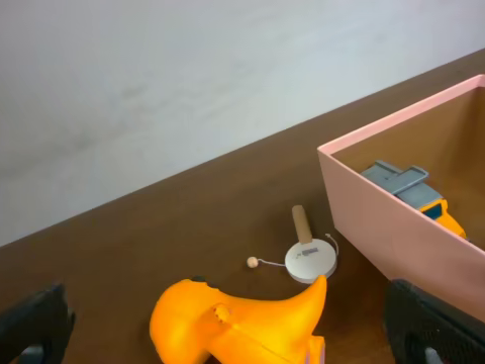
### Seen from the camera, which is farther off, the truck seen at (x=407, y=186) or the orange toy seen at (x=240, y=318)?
truck

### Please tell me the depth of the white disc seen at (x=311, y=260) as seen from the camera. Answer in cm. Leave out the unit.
32.4

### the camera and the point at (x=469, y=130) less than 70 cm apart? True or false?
true

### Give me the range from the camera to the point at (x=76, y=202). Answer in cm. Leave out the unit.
61.1

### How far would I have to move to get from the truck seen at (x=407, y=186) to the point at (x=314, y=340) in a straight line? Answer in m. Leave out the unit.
0.146

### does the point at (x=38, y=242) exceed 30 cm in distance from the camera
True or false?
true

